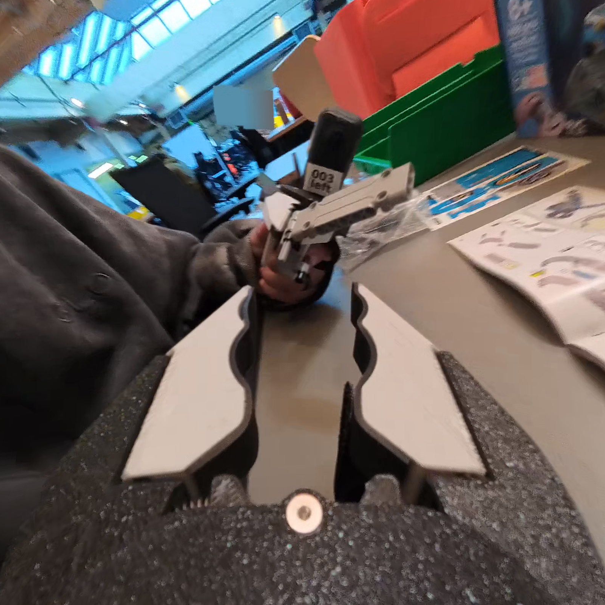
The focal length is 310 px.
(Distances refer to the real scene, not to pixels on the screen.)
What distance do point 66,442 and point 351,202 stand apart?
33.1 cm

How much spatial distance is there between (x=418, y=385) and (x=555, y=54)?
478mm

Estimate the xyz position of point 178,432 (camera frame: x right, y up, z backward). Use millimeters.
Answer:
(-28, -30, -68)

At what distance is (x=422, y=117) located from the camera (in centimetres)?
44.9

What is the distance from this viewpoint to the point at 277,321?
385 millimetres

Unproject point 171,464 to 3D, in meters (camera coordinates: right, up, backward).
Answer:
(-0.027, -0.034, -0.062)

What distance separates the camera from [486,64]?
584 millimetres

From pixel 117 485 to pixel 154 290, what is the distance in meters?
0.397

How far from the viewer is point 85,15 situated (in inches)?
157.63

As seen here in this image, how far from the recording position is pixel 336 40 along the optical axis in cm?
67.4

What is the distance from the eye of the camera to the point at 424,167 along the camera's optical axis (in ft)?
1.612

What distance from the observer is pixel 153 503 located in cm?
5.5

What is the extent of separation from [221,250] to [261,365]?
169mm

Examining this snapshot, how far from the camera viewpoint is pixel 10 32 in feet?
12.739

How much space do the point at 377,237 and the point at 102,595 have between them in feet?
1.265

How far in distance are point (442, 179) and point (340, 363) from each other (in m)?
0.369

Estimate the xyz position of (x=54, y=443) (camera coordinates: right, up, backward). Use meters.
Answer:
(-0.226, -0.130, -0.277)

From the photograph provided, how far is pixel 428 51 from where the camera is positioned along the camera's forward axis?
2.010 feet
